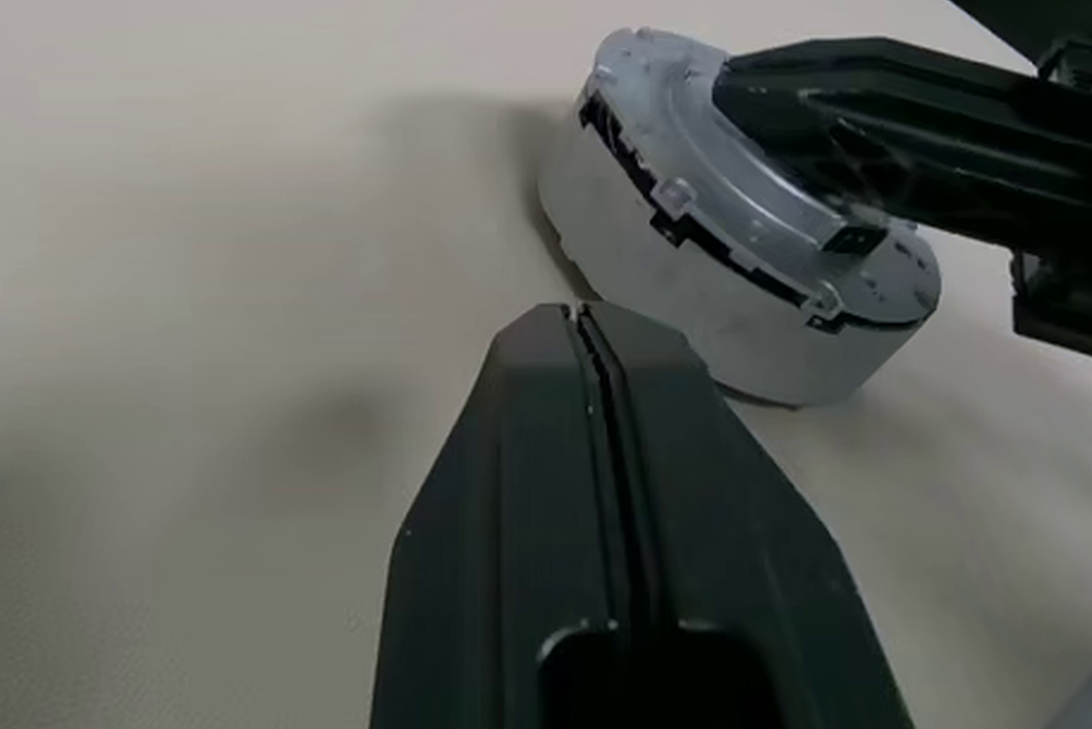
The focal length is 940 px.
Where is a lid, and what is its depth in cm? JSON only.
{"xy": [737, 180], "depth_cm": 18.5}
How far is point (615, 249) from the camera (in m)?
0.20
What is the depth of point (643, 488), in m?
0.07
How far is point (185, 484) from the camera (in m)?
0.14
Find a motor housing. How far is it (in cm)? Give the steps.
Pixel: (691, 290)
Edges: (579, 95), (874, 370)
Span in pixels = sqrt((874 - 579)^2 + (370 - 95)^2) = 403 px
Physical span: about 9.0 cm
Depth = focal length * physical span / span in pixels = 940 * 9.0 / 403 = 21.0 cm
